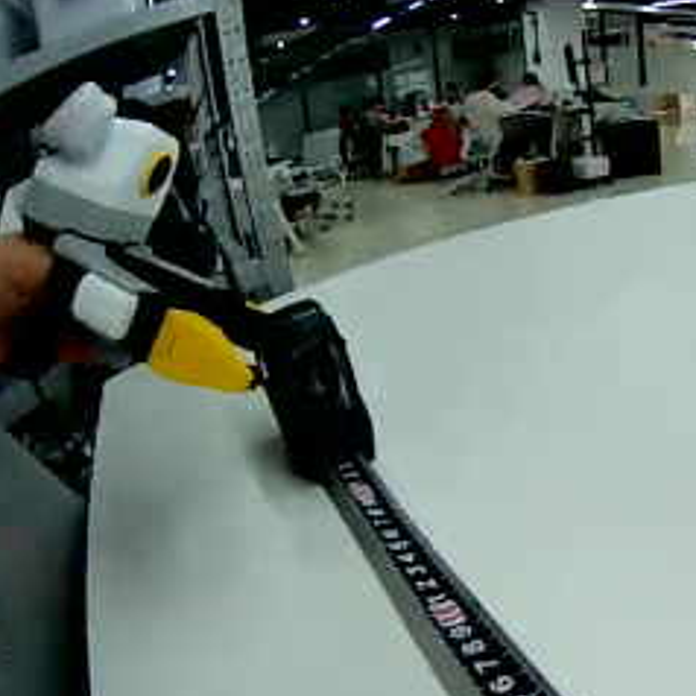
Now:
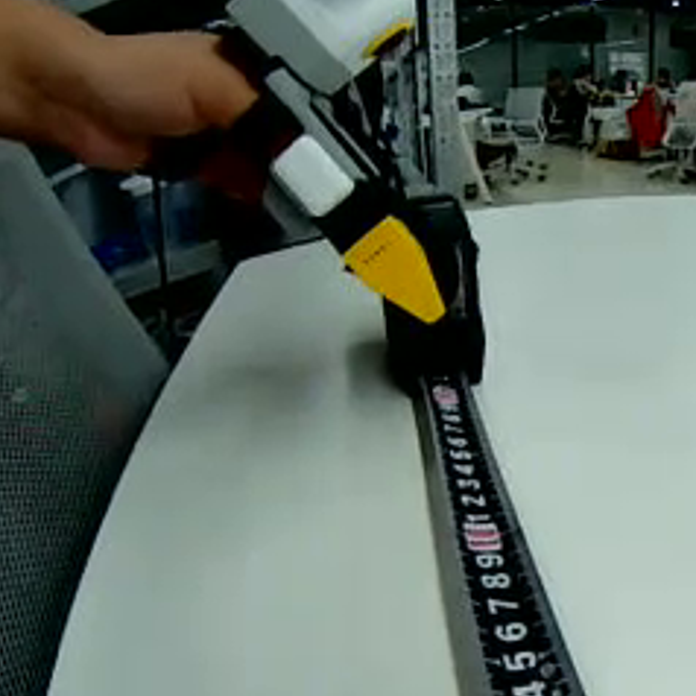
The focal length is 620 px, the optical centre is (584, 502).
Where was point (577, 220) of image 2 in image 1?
[409, 273]
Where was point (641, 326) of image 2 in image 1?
[497, 371]
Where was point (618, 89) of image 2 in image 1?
[410, 112]
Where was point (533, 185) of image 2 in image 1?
[343, 227]
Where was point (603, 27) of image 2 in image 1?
[386, 53]
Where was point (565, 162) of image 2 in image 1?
[368, 195]
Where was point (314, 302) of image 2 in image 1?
[194, 411]
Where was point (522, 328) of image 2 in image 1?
[394, 398]
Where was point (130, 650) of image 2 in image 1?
out of view
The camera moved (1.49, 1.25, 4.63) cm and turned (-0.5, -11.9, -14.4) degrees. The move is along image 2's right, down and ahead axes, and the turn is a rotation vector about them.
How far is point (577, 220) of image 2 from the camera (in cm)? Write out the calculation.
Match in image 1: (409, 273)
Lens distortion: too large to triangulate
Estimated depth ≈ 56.4 cm
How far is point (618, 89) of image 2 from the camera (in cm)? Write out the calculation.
Match in image 1: (410, 112)
Lens distortion: too large to triangulate
Estimated depth ≈ 501.4 cm
